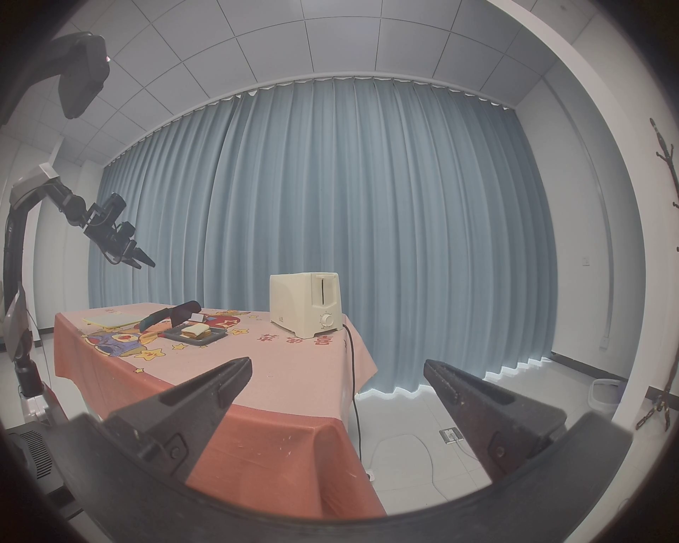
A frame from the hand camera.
### How far away from the viewer does the toaster located at (x=306, y=304) sit in feet? Just the number.
1.4

### depth from camera for the surface at (x=451, y=150)
Give it in feet. Just the number.
4.0

### Which of these is closer to the viewer: the surface at (x=244, y=214) or the surface at (x=300, y=380)?
surface at (x=300, y=380)

